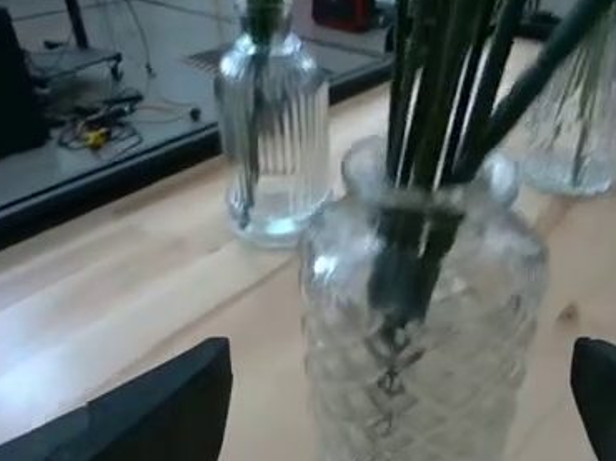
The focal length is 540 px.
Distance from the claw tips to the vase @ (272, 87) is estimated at 206 millimeters.
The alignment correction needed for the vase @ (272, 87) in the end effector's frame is 54 millimeters left and 47 millimeters up.
